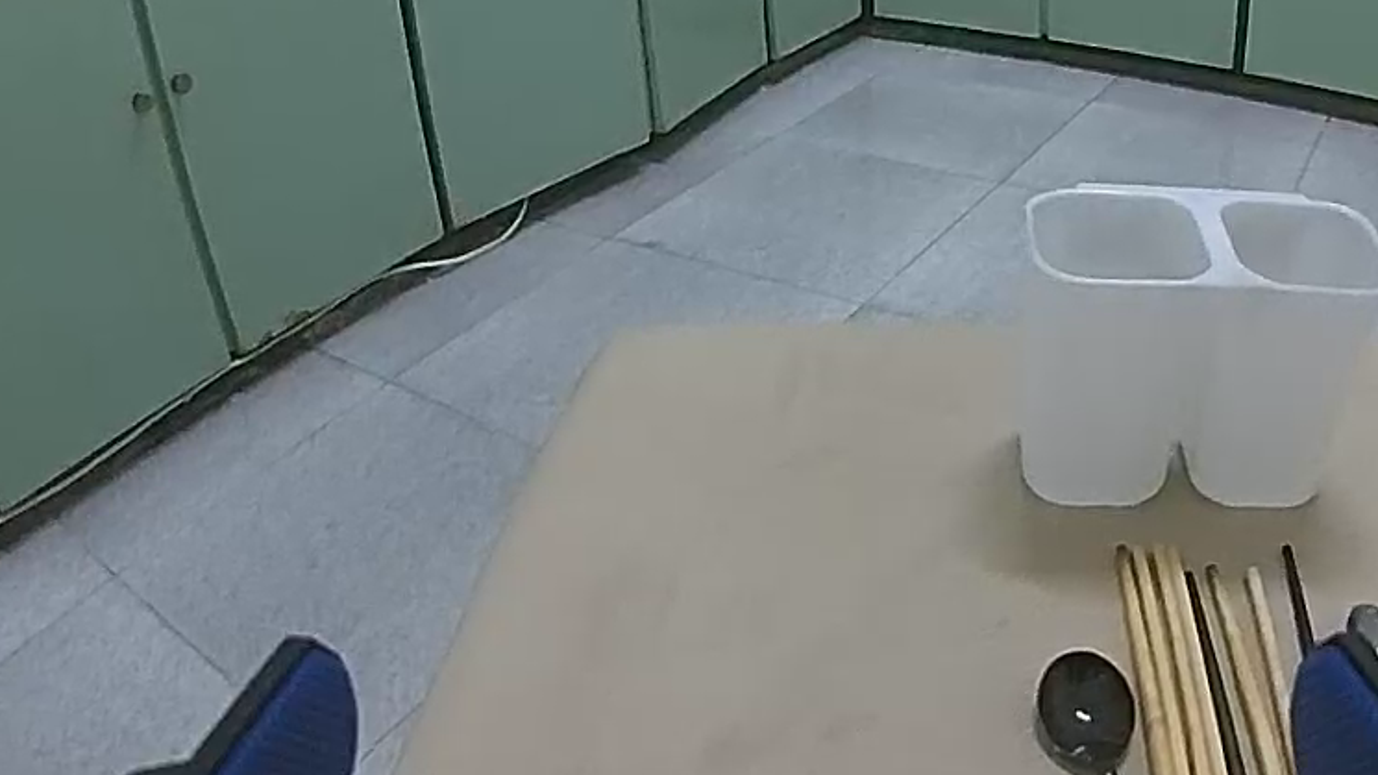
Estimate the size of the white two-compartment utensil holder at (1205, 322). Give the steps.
True size ≈ 12.8 cm
Edge pixels: (1203, 493), (1213, 190)
Size in the image = √((1213 - 1203)² + (493 - 190)²) = 303 px
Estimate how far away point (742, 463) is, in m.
0.51
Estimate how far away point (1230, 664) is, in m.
0.38
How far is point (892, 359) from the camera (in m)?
0.57
